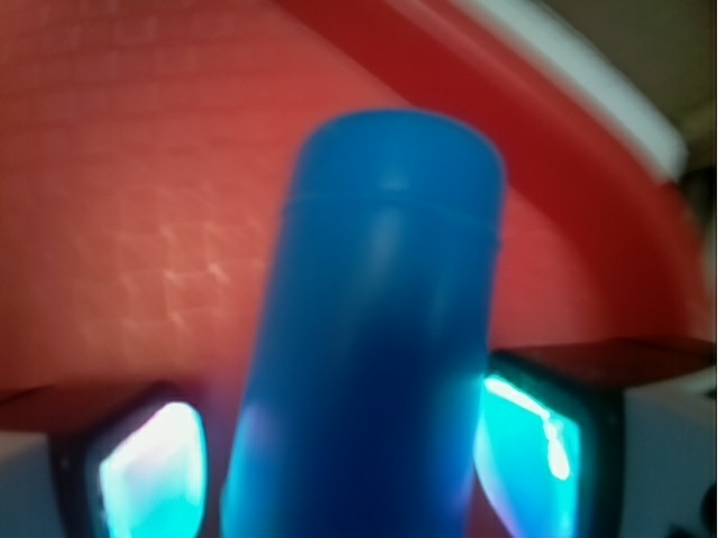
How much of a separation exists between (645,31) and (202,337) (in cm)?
14.9

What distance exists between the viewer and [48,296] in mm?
82

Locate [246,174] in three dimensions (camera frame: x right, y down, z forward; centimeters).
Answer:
(-2.3, -2.4, 8.9)

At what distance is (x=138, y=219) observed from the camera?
8.7cm

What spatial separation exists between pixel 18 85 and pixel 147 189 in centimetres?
4.4

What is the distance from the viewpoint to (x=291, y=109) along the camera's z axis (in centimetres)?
9.0

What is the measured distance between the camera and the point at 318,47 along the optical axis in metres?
0.09

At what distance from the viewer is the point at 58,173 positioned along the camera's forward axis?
0.08 metres

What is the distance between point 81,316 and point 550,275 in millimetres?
115

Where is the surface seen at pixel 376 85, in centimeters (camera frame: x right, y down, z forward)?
(0.9, -4.7, 9.1)

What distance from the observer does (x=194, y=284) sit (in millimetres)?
87

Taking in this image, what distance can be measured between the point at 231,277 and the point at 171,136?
3.8 centimetres

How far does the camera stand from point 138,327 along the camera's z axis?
85mm

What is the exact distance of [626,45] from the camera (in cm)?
9.9

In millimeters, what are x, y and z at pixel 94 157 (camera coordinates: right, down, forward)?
(-59, -28, 86)

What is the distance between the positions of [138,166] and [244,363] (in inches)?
2.11

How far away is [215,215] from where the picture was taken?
0.09m

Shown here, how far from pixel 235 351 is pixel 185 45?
76mm
